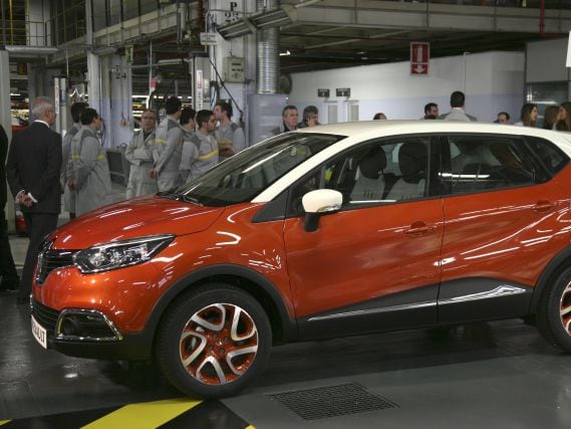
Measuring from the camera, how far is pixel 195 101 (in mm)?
14207

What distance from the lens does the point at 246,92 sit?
1406cm

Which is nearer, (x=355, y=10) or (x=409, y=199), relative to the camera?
(x=409, y=199)

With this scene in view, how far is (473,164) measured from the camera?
19.0ft

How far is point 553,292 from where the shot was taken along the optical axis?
5.91 meters

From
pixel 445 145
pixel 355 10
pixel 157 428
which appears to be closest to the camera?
pixel 157 428

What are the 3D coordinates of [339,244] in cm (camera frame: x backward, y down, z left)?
(-527, 18, -33)

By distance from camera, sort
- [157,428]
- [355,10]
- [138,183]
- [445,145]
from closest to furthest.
[157,428] → [445,145] → [138,183] → [355,10]

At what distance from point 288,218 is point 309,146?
68cm

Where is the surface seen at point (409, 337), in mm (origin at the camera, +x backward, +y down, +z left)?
(-6661, 940, -955)

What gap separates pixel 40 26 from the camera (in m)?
34.1

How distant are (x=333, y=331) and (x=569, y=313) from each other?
1.82 meters

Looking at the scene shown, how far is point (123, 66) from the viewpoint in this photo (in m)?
24.4

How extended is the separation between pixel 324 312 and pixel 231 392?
2.40ft

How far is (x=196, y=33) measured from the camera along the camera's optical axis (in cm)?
1715

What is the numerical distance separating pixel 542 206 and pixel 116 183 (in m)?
18.0

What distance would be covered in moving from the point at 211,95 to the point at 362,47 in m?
10.3

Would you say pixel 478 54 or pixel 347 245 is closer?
pixel 347 245

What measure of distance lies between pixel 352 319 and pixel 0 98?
7.64 metres

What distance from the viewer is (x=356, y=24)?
53.4ft

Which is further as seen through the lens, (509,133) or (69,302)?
(509,133)

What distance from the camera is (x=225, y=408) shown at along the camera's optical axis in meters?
5.06

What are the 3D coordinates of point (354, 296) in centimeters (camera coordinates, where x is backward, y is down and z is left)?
(-535, 51, -43)
